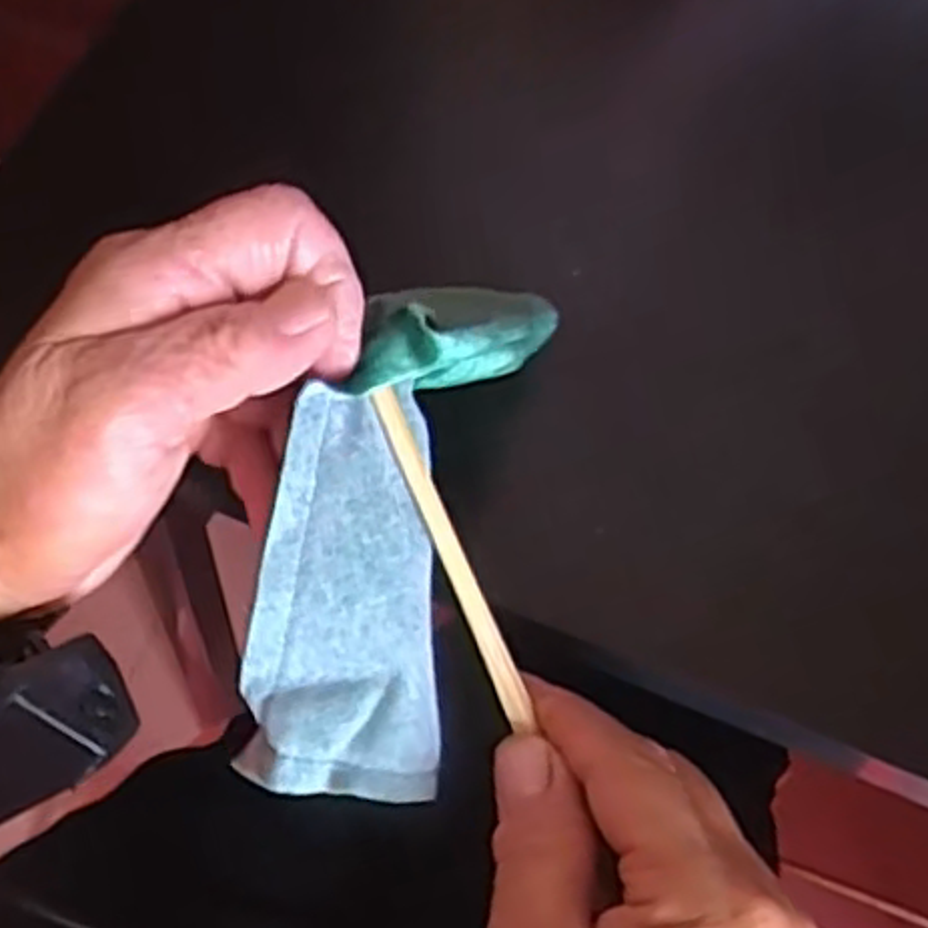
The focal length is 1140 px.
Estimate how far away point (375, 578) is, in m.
0.263
